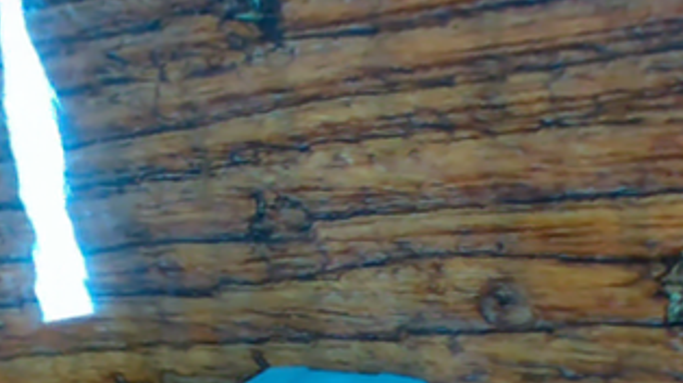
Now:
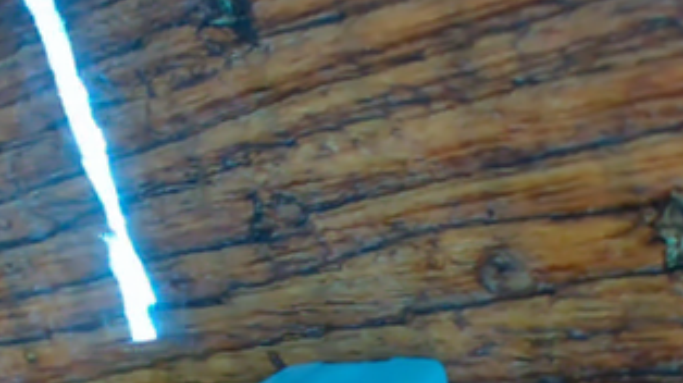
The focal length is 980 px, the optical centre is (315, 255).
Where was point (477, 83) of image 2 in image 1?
[504, 118]
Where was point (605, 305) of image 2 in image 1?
[601, 350]
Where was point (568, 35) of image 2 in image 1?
[602, 84]
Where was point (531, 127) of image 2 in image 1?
[552, 168]
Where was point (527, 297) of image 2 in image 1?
[524, 331]
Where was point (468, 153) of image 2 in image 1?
[485, 185]
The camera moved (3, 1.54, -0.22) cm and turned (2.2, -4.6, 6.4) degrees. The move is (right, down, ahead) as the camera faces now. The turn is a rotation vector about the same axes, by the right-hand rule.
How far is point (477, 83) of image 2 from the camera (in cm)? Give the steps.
Same point in image 1: (504, 118)
Lens distortion: small
Without the rotation = (504, 118) rotated by (-2.2, 4.6, -6.4) degrees = (571, 129)
Parallax in x = 571 - 477 = 94 px
Pixels from centre = 571 - 315 = 256 px
Depth = (focal length * move right - pixels from centre * move ahead) / parallax = (980 * 3 - 256 * (-0.22)) / 94 = (2940 - (-56.32)) / 94 = 2996.32 / 94 = 31.9 cm
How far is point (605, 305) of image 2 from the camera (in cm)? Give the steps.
Same point in image 1: (601, 350)
Lens distortion: small
Without the rotation = (601, 350) rotated by (-2.2, 4.6, -6.4) degrees = (701, 353)
Parallax in x = 701 - 605 = 96 px
Pixels from centre = 701 - 315 = 386 px
Depth = (focal length * move right - pixels from centre * move ahead) / parallax = (980 * 3 - 386 * (-0.22)) / 96 = (2940 - (-84.92)) / 96 = 3024.92 / 96 = 31.5 cm
